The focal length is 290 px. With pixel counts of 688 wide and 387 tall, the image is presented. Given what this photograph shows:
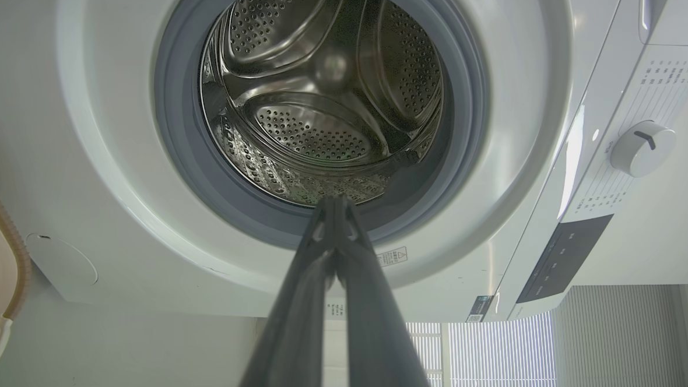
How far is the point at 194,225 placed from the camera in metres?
0.385

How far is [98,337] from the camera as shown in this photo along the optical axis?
1.884 ft

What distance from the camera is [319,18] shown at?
56.8cm

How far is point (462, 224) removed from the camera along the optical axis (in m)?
0.364

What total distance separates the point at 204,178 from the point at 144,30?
16.1 cm

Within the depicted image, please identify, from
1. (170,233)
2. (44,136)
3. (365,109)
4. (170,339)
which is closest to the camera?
(44,136)

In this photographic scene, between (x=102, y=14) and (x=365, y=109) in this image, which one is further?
(x=365, y=109)

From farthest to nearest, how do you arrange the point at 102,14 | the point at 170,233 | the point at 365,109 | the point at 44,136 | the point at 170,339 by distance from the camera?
the point at 170,339 → the point at 365,109 → the point at 170,233 → the point at 44,136 → the point at 102,14

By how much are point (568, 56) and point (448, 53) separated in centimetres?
10.3

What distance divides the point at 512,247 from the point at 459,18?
0.275 metres

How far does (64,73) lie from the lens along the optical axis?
261 mm

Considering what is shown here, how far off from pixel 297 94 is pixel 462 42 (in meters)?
0.465

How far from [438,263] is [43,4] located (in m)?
0.497

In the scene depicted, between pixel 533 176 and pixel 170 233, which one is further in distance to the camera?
pixel 170 233

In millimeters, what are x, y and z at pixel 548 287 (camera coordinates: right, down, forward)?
(299, 137, 420)

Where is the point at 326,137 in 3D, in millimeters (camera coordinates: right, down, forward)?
(-46, -143, 726)

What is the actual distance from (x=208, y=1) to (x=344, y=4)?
386 millimetres

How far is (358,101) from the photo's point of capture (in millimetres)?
665

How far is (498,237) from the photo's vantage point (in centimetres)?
35.6

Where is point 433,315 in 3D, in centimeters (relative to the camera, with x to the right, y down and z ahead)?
(13.5, 18.6, 44.1)

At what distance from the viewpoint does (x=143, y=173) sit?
0.341 metres

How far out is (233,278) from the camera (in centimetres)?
41.4
